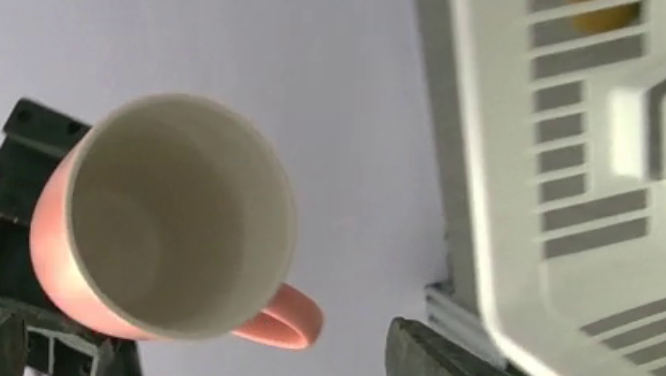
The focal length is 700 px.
**the spot at x=109, y=23 vs the spot at x=658, y=342, which is further away
A) the spot at x=109, y=23
B) the spot at x=658, y=342**
A

**Estimate the true distance between the spot at x=658, y=342 and the spot at x=563, y=342.
A) 51 millimetres
B) 80 millimetres**
A

**How far apart are the spot at x=463, y=165 and the spot at x=367, y=28 in real space, point to point?
A) 225 millimetres
B) 160 millimetres
C) 81 millimetres
D) 114 millimetres**
A

